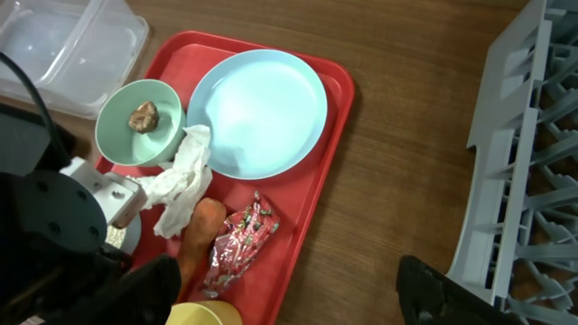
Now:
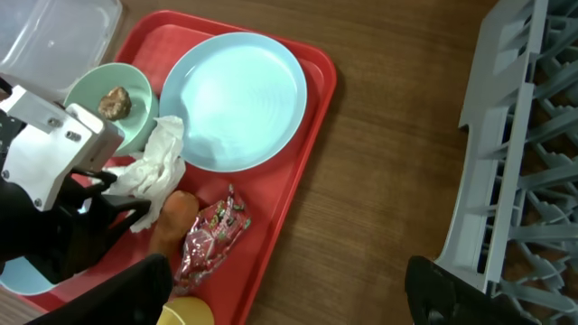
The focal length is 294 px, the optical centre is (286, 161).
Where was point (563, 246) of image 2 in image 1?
[571, 267]
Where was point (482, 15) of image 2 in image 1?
[490, 42]
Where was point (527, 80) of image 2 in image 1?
[532, 105]
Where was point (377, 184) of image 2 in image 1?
[387, 200]
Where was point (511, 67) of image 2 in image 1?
[516, 92]
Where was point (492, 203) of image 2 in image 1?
[499, 221]
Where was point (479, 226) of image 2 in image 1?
[486, 243]
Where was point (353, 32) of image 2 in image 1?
[366, 55]
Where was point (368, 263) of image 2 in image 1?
[378, 277]
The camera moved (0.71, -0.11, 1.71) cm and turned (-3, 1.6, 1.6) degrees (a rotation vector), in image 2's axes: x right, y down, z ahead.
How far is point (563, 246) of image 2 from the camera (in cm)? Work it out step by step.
In image 1: (571, 267)
Lens distortion: small
Corrected for the turn = (571, 267) rotated by (3, -1.6, -1.6) degrees = (554, 240)
Disparity in x = 554 − 563 = -9 px, too small to triangulate
Depth by eye ≈ 27.8 cm
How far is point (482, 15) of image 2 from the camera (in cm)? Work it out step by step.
In image 1: (490, 42)
Lens distortion: small
Corrected for the turn = (490, 42) rotated by (3, -1.6, -1.6) degrees = (479, 21)
Disparity in y = 21 − 15 = 6 px, too small to triangulate
Depth by eye ≈ 36.7 cm
